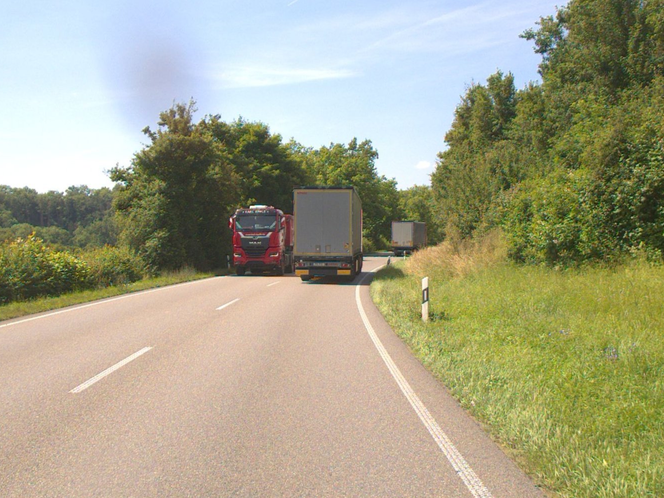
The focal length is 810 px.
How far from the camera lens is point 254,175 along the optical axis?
222 ft

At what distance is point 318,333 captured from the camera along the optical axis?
1484 centimetres

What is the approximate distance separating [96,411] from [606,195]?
55.5ft

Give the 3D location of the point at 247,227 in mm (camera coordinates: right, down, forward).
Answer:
(-4501, -1078, 43144)

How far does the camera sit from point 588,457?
5540 mm

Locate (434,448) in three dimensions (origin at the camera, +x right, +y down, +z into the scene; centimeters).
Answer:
(78, 145, 622)

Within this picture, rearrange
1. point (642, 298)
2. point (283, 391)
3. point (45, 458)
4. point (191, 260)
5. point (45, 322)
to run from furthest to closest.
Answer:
point (191, 260), point (45, 322), point (642, 298), point (283, 391), point (45, 458)

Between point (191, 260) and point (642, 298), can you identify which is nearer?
point (642, 298)

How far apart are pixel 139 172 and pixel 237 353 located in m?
36.8

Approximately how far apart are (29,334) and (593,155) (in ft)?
50.4

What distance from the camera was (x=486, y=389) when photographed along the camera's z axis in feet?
27.3

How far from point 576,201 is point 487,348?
11.5 m

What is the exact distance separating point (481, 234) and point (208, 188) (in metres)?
21.7

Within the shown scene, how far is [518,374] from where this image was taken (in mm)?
8638

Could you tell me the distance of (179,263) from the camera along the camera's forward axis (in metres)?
43.2

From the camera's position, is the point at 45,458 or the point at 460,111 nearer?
the point at 45,458

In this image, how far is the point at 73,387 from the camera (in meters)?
8.99

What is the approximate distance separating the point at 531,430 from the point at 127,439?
10.7 feet

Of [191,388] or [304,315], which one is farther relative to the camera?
[304,315]

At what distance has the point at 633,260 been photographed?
796 inches

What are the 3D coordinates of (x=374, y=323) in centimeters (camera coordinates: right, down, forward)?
(89, 148, 1694)

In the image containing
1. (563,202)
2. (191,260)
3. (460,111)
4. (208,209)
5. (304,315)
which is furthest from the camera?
(460,111)

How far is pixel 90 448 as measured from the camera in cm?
613
